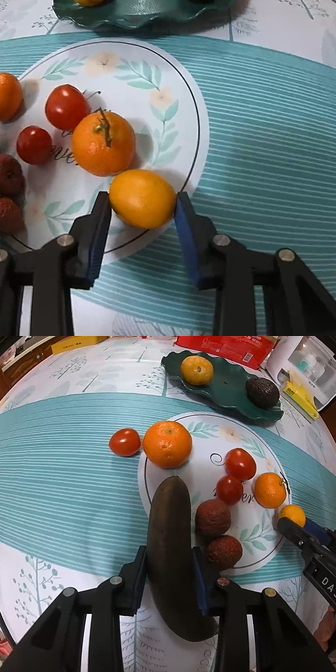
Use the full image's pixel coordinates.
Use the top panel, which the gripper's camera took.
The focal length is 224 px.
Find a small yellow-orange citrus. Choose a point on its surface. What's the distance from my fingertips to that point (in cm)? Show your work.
Where the fingertips would meet: at (144, 201), depth ≈ 12.9 cm
Small yellow-orange citrus: at (142, 198), depth ≈ 10.6 cm
Forward = object depth - fingertip depth = 10.6 - 12.9 = -2.3 cm
Right of the fingertips ≈ -0.1 cm
Down from the fingertips ≈ -0.8 cm
Distance = √(forward² + right² + down²) = √((-2.3)² + (-0.1)² + (-0.8)²) = 2.4 cm
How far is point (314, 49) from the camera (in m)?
0.17
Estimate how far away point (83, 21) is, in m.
0.20
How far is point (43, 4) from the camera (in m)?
0.28
